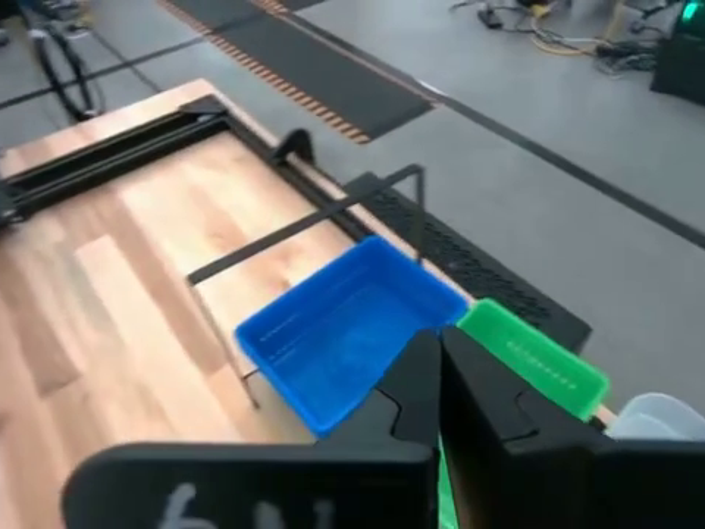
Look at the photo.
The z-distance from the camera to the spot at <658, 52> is 2.26 metres.
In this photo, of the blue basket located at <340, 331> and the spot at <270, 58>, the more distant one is the spot at <270, 58>.
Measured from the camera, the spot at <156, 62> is 2.84 metres away.
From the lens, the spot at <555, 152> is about 2.10 metres away.
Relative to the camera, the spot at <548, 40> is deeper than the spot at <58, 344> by 2.30 metres.
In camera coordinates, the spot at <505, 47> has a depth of 2.80 metres.
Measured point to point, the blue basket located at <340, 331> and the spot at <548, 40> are 3.03 metres apart.
